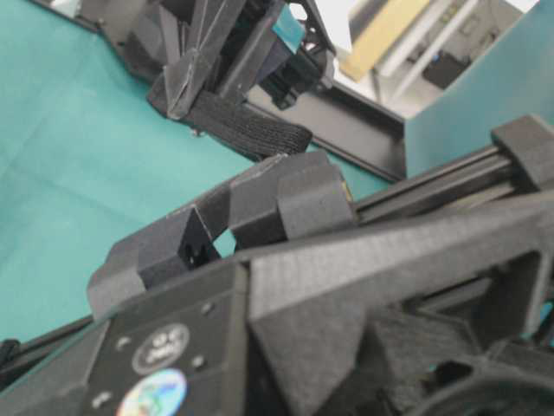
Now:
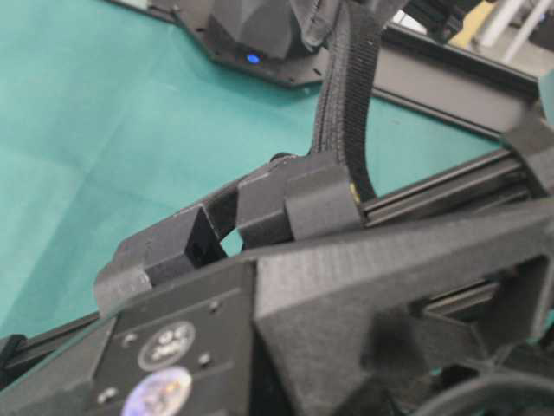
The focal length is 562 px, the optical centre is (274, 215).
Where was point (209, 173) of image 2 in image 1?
[120, 171]
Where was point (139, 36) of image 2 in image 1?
[65, 42]
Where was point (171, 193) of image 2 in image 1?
[85, 185]
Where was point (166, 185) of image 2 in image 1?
[81, 178]
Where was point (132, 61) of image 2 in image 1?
[58, 64]
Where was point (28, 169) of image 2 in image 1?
out of view
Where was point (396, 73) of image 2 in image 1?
hidden
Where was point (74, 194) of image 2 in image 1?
out of view
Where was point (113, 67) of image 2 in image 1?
[40, 67]
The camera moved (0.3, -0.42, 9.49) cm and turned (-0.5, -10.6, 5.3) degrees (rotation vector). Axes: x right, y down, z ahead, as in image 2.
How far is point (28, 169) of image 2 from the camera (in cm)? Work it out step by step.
Same point in image 1: out of view, so can't triangulate
Estimated depth ~ 40.1 cm
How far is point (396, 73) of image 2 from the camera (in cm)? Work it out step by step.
Same point in image 1: hidden, so can't triangulate
Estimated depth ~ 67.1 cm
